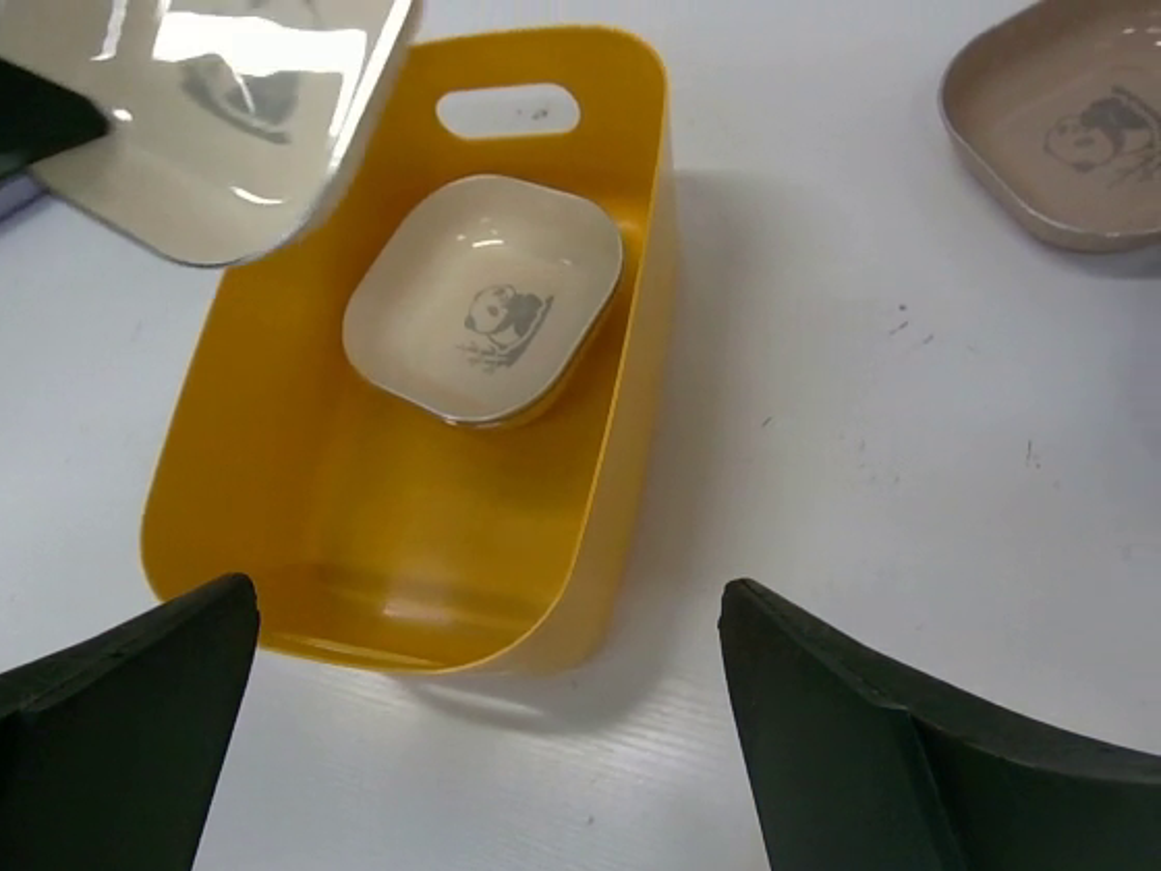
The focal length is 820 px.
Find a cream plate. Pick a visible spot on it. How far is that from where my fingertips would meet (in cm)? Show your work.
Where the fingertips would meet: pixel (484, 596), depth ≈ 14.9 cm
Cream plate: pixel (490, 285), depth ≈ 46.9 cm
Ahead = object depth − fingertip depth = 46.9 − 14.9 = 32.0 cm
Right of the fingertips ≈ -0.9 cm
Down from the fingertips ≈ -13.8 cm
Total distance = √(ahead² + right² + down²) = √(32.0² + (-0.9)² + (-13.8)²) = 34.9 cm
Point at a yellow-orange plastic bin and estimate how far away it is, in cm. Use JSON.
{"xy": [407, 544], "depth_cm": 44.6}
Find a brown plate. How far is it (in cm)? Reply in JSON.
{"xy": [1052, 98], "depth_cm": 42.0}
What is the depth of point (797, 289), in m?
0.430
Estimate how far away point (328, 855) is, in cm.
40.1
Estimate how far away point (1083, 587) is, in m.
0.340
